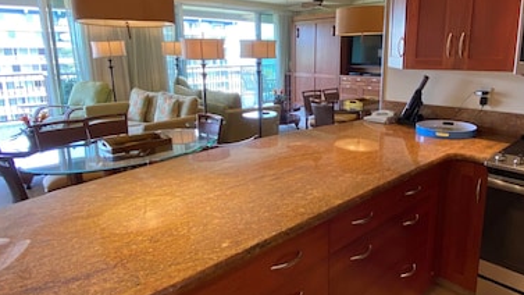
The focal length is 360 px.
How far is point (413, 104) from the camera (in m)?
2.648
